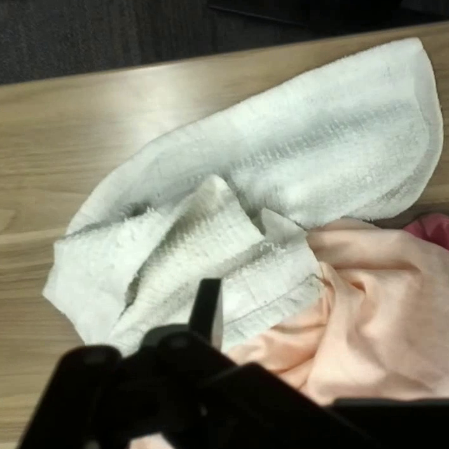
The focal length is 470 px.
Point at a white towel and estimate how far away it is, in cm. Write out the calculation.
Location: (317, 153)
Opposite edges: (56, 306), (441, 126)
Span in the image = sqrt((441 - 56)^2 + (306 - 126)^2) = 425 px
Actual span: about 28.0 cm
Distance from the camera = focal length * actual span / span in the image = 470 * 28.0 / 425 = 31.0 cm
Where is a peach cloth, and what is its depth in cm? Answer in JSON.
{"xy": [378, 344], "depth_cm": 27.1}
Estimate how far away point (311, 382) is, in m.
0.265
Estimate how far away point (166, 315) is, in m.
0.299
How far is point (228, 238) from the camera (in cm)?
27.2
